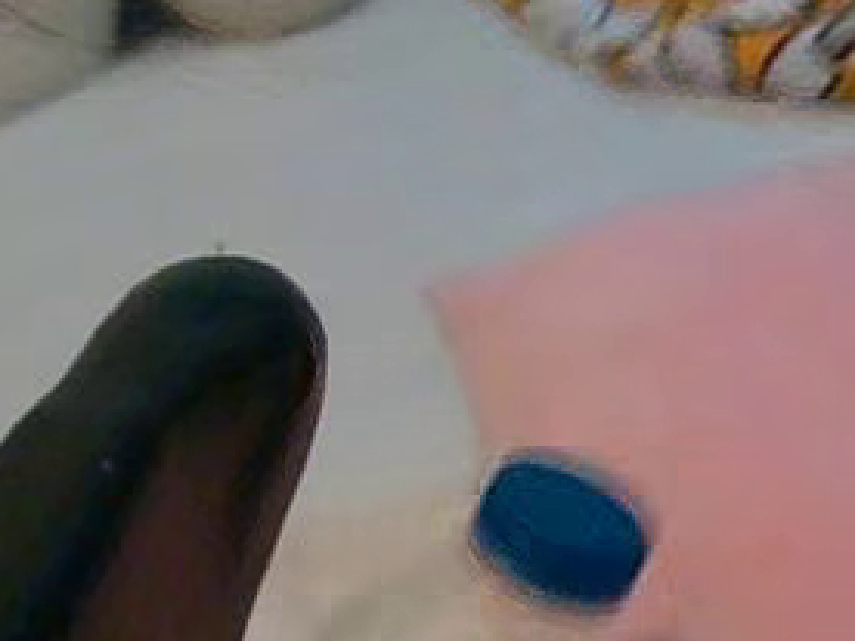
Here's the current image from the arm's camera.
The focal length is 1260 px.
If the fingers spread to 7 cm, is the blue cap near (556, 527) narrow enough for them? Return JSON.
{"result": true}
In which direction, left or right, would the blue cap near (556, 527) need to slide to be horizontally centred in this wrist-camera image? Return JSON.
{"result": "left"}
